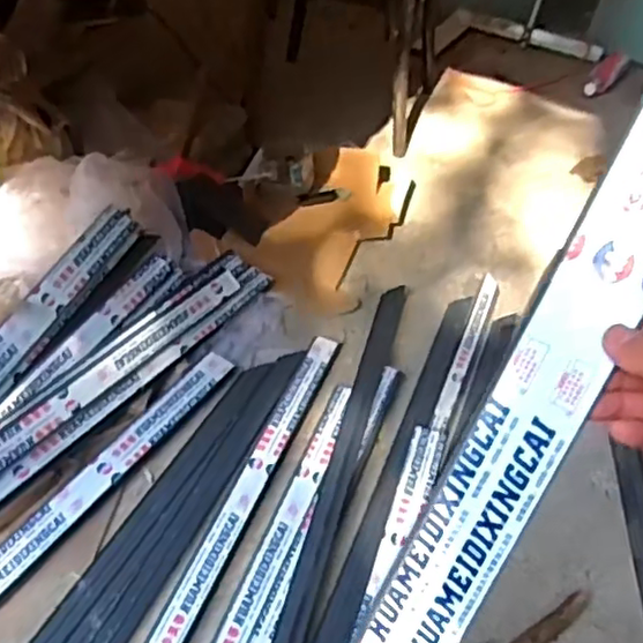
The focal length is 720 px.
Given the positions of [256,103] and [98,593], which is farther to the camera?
[256,103]

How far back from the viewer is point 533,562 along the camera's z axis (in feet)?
3.500

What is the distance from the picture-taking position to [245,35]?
171.5 centimetres

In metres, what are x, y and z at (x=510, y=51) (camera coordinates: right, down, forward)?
(0.567, -0.799, 2.359)

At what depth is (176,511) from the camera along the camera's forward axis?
3.537 ft

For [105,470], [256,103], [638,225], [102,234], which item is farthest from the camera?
[256,103]

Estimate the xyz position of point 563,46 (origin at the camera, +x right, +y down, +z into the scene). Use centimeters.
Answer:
(70.6, -78.8, 229.7)

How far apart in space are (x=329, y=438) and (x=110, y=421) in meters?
0.364

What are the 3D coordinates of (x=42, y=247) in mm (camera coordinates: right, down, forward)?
(-523, -133, 1365)

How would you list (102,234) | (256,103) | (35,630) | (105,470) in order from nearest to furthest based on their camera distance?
(35,630) → (105,470) → (102,234) → (256,103)

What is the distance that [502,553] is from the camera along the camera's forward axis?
0.437 meters

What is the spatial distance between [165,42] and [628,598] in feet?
5.066

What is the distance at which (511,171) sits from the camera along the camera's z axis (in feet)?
5.979

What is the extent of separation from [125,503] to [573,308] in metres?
0.849

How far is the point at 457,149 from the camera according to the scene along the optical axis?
75.46 inches

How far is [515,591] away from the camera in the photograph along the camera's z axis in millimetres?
1058

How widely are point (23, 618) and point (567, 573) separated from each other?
787mm

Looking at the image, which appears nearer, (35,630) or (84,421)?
(35,630)

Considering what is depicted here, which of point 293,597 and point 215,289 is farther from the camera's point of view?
point 215,289

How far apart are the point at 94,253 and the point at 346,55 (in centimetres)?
130.2

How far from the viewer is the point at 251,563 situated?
1.016 meters

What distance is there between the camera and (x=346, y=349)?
1.349 m

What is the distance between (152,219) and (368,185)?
0.538 m
